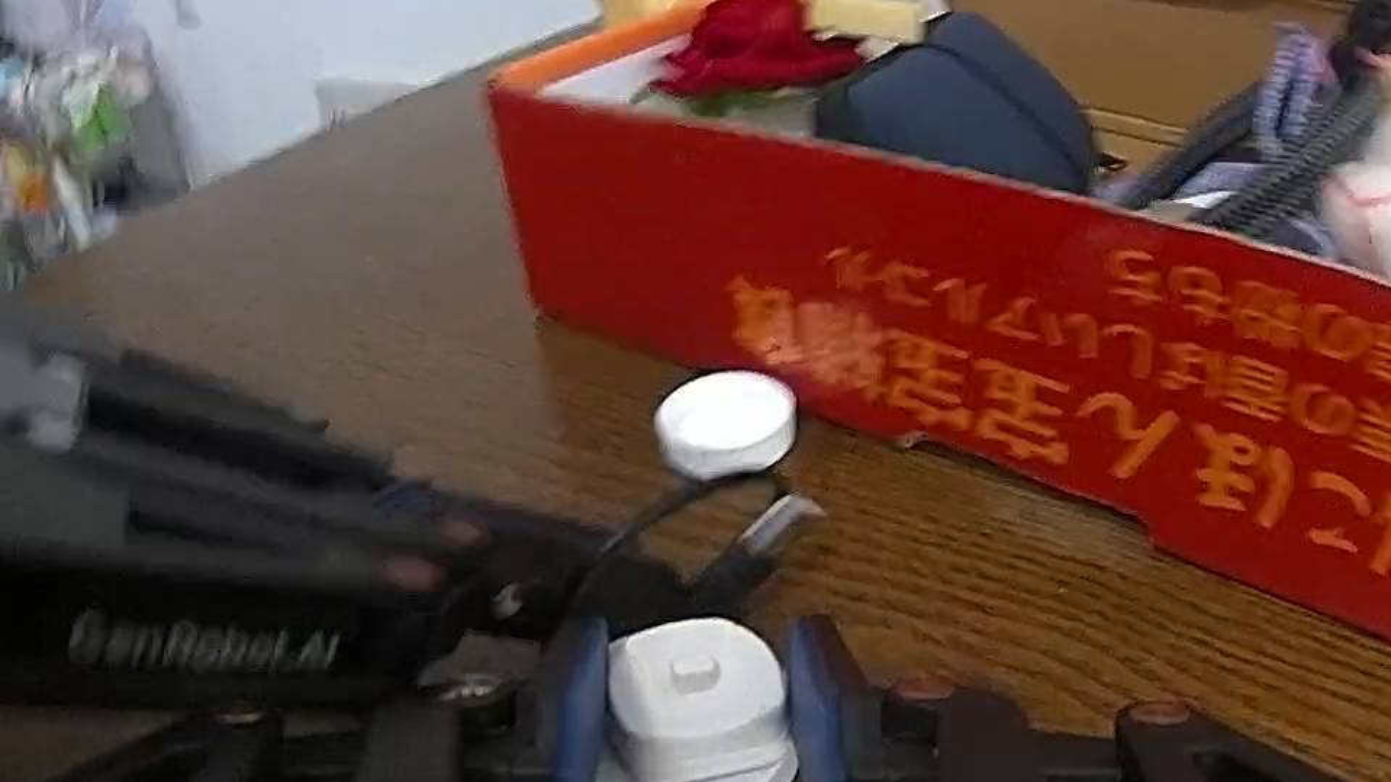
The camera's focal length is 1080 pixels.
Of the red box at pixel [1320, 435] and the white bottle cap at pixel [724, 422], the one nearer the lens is the red box.
